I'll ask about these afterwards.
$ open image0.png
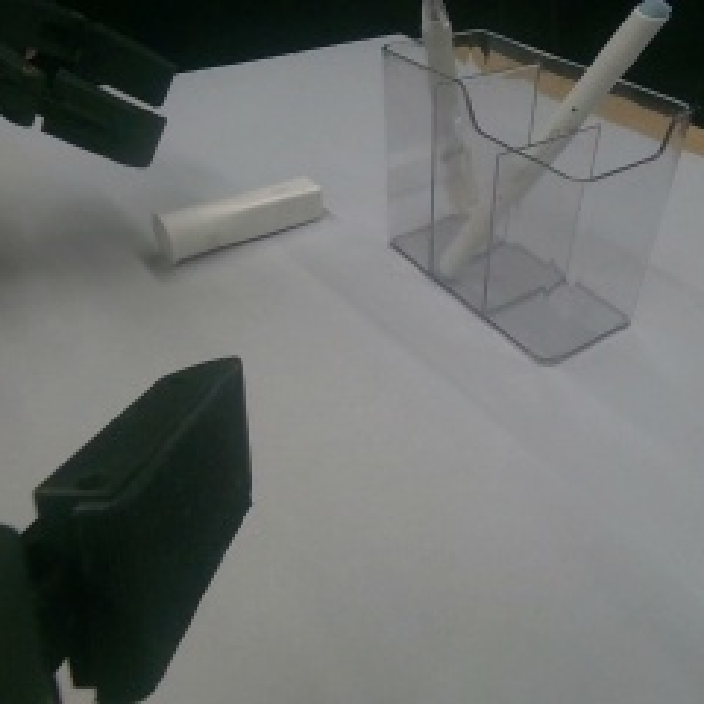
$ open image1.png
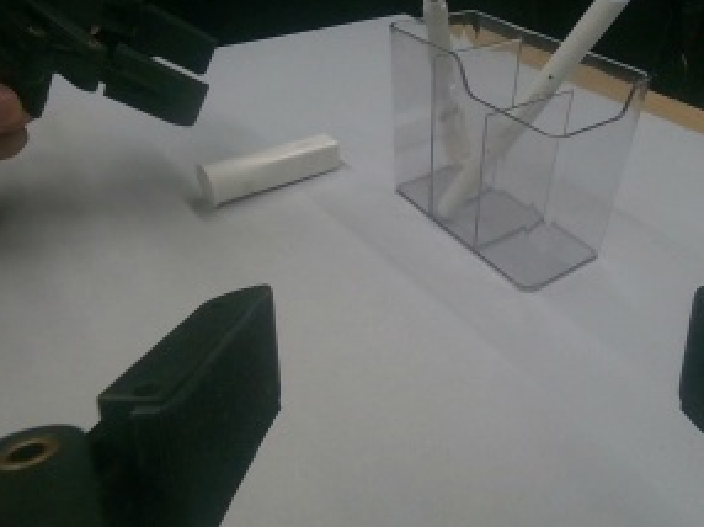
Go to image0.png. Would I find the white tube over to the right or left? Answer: left
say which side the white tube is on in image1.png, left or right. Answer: left
